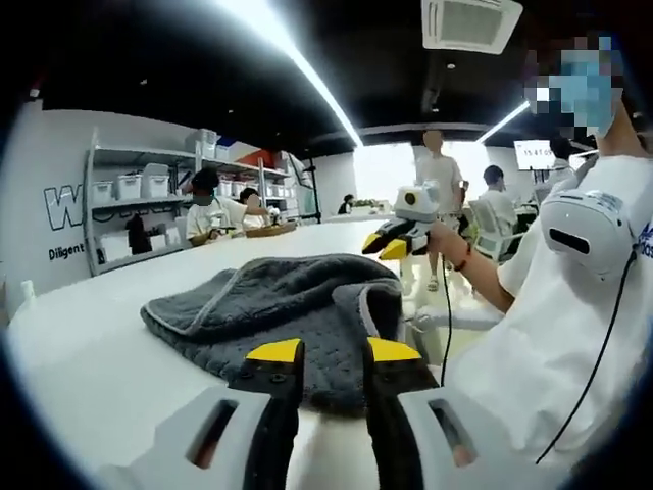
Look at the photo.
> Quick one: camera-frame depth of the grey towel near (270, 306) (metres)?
approximately 0.21 metres
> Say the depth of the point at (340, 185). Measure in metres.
approximately 5.77 metres
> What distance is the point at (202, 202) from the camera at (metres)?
approximately 1.59 metres
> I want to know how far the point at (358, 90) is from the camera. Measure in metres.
approximately 2.97 metres
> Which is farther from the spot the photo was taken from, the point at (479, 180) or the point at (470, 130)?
the point at (479, 180)
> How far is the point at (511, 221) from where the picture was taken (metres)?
approximately 1.38 metres
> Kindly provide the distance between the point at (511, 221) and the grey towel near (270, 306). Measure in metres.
approximately 2.03 metres
